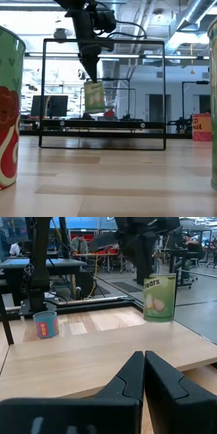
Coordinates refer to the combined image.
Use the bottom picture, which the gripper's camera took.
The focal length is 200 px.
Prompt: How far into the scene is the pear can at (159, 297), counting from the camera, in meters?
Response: 0.415

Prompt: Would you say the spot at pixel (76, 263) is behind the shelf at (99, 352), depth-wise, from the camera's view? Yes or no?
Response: Yes.

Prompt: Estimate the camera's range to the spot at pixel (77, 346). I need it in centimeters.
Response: 40.1

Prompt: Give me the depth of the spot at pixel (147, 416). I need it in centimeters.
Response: 28.0

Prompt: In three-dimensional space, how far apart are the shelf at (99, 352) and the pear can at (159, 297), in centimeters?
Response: 17.7

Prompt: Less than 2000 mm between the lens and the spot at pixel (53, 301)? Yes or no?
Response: Yes.

